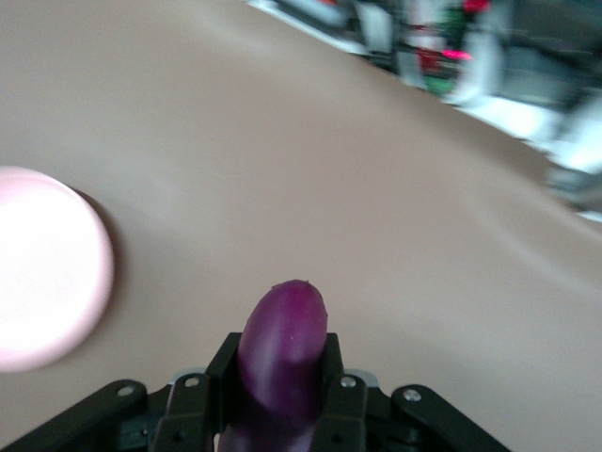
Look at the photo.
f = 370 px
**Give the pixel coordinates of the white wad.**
I can't spot any white wad.

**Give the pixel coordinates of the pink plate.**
(42, 267)

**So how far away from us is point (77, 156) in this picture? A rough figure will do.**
16 inches

